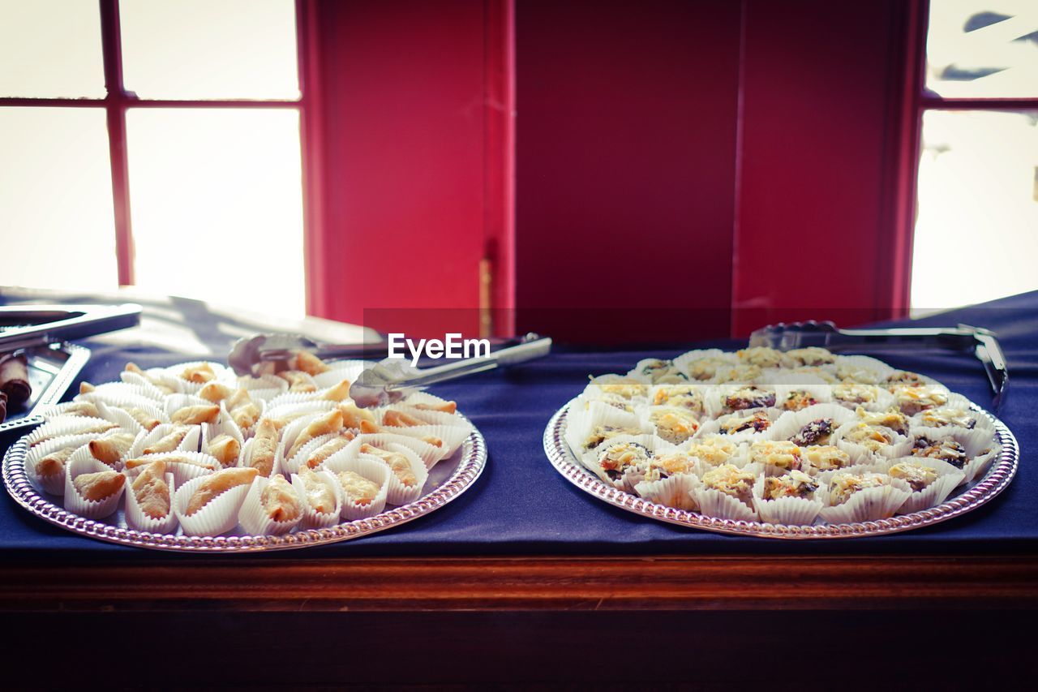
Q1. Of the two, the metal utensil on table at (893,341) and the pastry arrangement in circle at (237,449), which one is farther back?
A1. the metal utensil on table

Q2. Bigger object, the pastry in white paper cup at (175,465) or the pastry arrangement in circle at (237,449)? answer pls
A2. the pastry arrangement in circle

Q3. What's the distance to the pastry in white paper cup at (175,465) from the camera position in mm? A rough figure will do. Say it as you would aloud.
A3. eight hundred eighty-five millimetres

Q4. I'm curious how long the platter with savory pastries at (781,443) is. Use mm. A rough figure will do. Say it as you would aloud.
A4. four hundred four millimetres

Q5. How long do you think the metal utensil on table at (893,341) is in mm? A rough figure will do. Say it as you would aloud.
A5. two hundred eighty millimetres

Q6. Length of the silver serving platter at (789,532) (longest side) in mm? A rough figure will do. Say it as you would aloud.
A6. three hundred forty-seven millimetres

